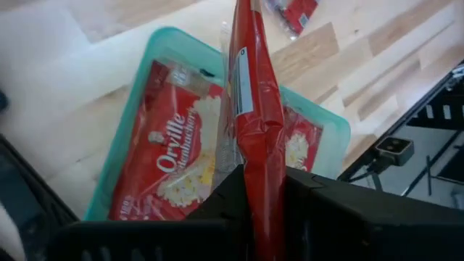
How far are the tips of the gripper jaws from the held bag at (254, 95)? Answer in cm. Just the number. 4.2
